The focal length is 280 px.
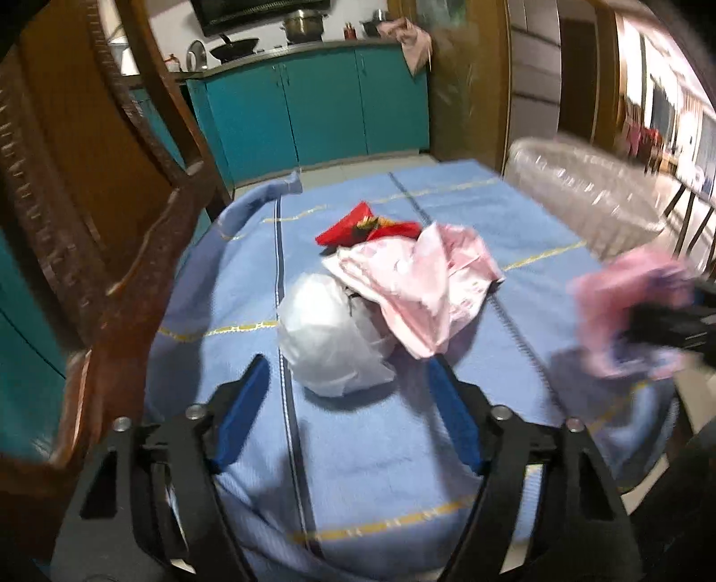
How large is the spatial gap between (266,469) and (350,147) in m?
1.67

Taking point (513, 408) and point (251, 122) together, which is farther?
point (251, 122)

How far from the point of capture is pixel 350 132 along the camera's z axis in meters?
1.43

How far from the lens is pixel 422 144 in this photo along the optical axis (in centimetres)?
154.9

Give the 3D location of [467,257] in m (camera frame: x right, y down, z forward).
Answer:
(0.089, -0.024, 0.190)

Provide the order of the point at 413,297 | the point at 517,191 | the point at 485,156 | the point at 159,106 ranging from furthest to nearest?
1. the point at 485,156
2. the point at 517,191
3. the point at 159,106
4. the point at 413,297

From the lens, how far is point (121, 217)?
135mm

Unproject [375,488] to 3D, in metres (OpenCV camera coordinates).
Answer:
(0.015, 0.106, 0.120)

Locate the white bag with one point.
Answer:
(329,336)

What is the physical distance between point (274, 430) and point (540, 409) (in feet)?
0.55

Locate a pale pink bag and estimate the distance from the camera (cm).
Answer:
(425,281), 12.9 cm

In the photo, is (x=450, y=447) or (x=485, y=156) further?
(x=485, y=156)

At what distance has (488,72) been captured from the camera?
2.497ft

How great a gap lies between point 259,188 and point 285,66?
4.212 ft

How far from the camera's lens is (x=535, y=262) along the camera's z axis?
21.5 cm

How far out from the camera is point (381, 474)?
125 mm

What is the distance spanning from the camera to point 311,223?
310 mm

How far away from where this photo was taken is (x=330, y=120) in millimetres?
1358

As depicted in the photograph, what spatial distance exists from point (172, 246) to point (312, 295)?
13.1 cm
